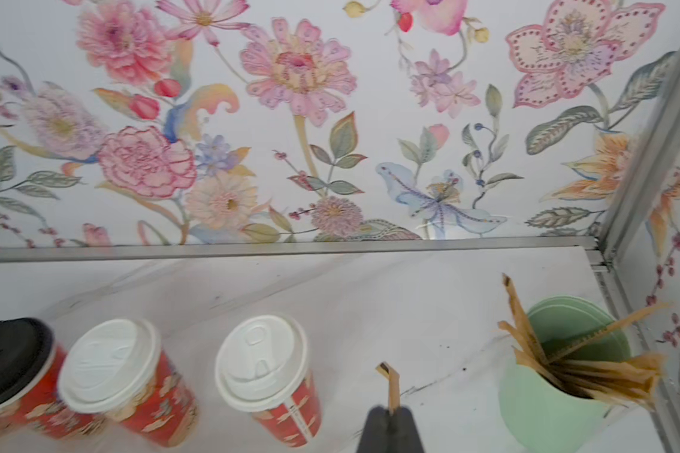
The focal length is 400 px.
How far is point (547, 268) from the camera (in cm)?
63.5
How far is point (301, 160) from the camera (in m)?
0.63
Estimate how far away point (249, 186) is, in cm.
66.4
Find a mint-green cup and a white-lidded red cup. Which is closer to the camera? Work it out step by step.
Mint-green cup: at (550, 420), depth ≈ 40.9 cm
White-lidded red cup: at (263, 373), depth ≈ 36.8 cm
Comparison: 36.8 < 40.9
Closer to the camera: white-lidded red cup
